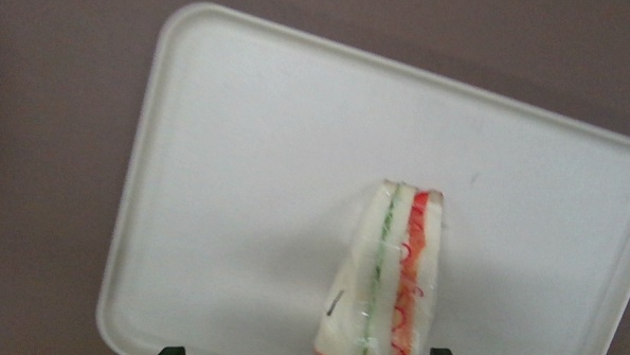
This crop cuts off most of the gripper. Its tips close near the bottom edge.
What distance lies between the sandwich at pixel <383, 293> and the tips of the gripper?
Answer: About 0.094 metres straight-line.
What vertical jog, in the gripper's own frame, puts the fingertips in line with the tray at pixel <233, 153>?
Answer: Move 0.079 metres up.
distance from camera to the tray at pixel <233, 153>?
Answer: 0.297 metres, roughly.
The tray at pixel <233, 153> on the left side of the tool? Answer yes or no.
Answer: yes
